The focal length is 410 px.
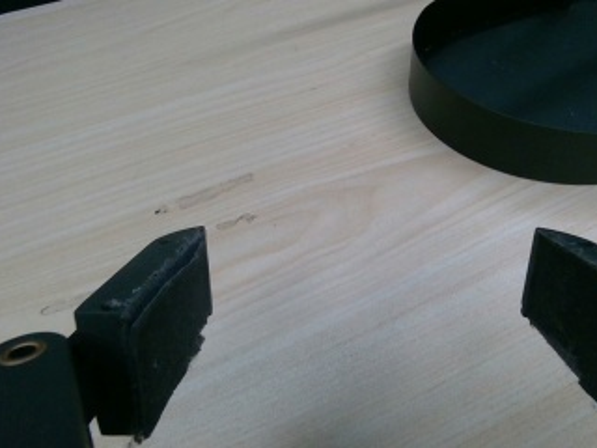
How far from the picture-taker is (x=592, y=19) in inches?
10.00

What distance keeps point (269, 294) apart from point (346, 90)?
0.466 ft

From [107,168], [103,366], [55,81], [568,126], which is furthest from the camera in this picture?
[55,81]

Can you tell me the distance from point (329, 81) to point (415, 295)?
6.16 inches

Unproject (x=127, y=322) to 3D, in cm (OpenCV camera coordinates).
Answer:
(-2.7, 1.5, 6.6)

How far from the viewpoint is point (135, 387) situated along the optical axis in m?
0.07

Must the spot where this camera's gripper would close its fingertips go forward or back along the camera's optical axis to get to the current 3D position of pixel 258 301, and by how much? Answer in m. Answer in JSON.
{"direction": "forward", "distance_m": 0.055}

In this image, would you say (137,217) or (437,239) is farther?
(137,217)

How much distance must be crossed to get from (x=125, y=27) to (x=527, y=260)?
34.6 cm

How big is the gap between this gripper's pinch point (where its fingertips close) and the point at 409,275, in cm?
5.9

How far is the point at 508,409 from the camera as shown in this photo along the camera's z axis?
12.7cm

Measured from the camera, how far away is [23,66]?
32.3 cm

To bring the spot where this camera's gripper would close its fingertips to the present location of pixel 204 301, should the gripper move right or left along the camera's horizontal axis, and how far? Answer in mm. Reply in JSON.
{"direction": "left", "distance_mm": 40}

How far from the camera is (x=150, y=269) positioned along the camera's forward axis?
0.08 metres

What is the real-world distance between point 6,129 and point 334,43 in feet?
0.73

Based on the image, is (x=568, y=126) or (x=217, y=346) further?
(x=568, y=126)

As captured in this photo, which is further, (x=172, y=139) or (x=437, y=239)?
(x=172, y=139)

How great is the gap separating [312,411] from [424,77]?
16.5 centimetres

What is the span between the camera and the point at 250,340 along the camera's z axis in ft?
0.52

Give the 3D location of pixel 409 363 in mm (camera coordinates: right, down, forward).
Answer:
(40, 50, 142)

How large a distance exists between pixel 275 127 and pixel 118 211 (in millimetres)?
94

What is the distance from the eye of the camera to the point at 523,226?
168 millimetres

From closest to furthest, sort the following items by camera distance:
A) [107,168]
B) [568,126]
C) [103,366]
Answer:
[103,366]
[568,126]
[107,168]

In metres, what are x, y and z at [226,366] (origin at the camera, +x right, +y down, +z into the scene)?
(-0.026, 0.053, 0.153)

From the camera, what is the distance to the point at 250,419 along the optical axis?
140mm

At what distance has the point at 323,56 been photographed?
275 mm

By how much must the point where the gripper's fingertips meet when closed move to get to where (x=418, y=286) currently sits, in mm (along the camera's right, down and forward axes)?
(29, 18, 47)
